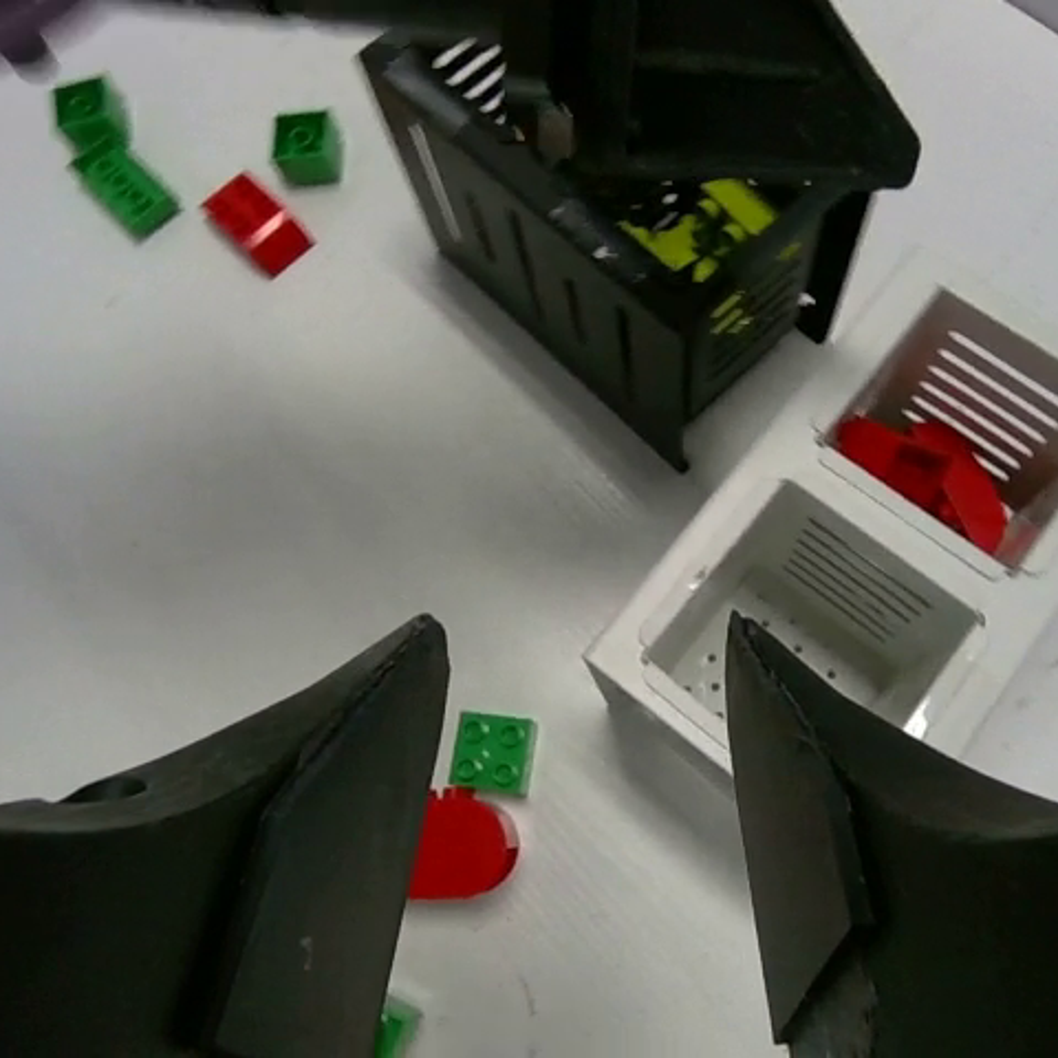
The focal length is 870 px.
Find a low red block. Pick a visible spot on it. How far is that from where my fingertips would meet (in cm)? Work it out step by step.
Where the fingertips would meet: pixel (585, 638), depth ≈ 14.9 cm
Low red block: pixel (468, 854), depth ≈ 34.4 cm
Forward = object depth - fingertip depth = 34.4 - 14.9 = 19.5 cm
Right of the fingertips ≈ -5.5 cm
Down from the fingertips ≈ 10.8 cm
Straight-line distance = √(forward² + right² + down²) = √(19.5² + (-5.5)² + 10.8²) = 23.0 cm
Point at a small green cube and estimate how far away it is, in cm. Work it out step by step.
Pixel: (305, 137)
Opposite edges: (308, 113), (308, 184)
Size in pixels = 184 - 113 = 71 px
Physical size ≈ 3.9 cm
Distance = focal length × physical size / size in pixels = 870 × 3.9 / 71 = 47.8 cm
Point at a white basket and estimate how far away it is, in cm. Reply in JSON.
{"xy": [898, 611], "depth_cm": 30.5}
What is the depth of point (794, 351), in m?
0.440
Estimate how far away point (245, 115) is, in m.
0.506
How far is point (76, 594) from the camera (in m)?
0.420
